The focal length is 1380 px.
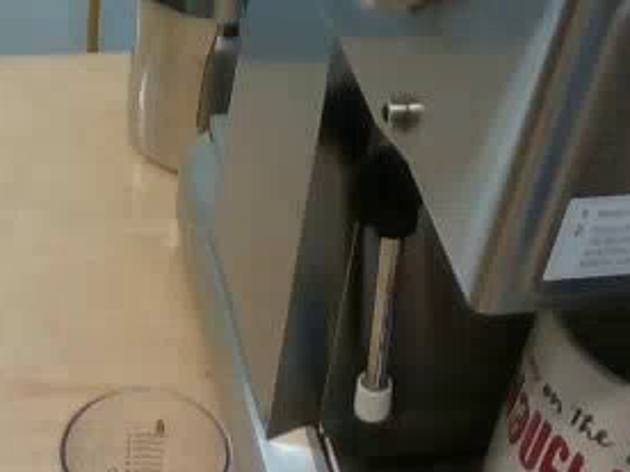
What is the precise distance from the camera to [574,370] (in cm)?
42.6

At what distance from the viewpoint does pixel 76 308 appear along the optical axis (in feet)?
2.01

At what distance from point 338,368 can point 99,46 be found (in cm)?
82.7

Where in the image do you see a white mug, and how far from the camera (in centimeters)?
(578, 461), 44.0 centimeters

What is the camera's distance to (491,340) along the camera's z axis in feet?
1.63

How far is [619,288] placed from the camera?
322mm

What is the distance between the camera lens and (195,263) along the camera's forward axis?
1.998 ft

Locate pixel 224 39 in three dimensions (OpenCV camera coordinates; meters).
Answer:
(-0.041, -0.089, 0.632)

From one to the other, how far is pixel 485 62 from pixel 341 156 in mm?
134

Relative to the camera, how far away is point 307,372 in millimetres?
492

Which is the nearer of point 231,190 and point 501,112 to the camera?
point 501,112

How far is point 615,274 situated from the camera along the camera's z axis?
31.8 cm

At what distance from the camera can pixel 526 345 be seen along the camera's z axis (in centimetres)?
46.1

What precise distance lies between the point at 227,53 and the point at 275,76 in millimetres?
163

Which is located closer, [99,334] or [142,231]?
[99,334]

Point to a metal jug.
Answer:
(179, 46)

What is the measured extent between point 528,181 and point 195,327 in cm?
34.2

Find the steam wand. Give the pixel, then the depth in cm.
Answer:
(377,297), 45.0 cm

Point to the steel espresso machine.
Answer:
[526, 1]

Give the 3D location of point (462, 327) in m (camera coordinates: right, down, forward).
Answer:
(0.052, 0.032, 0.484)

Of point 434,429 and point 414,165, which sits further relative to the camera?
point 434,429
